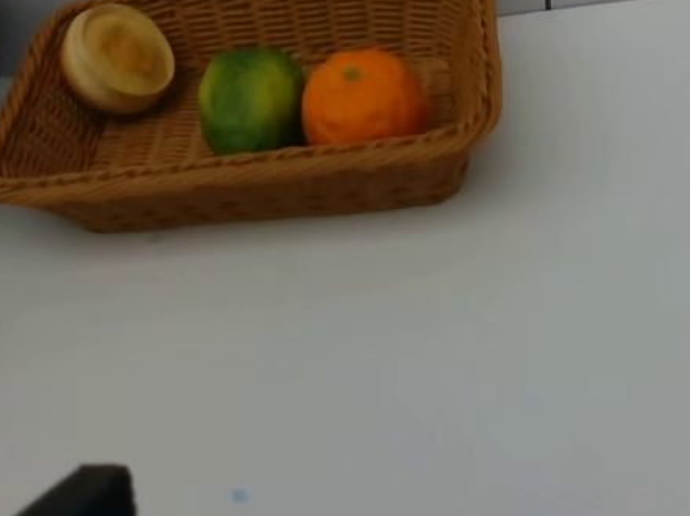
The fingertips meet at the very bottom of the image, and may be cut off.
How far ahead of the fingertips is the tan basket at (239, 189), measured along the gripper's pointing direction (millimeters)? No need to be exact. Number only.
404

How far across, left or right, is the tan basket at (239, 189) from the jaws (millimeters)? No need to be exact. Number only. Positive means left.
106

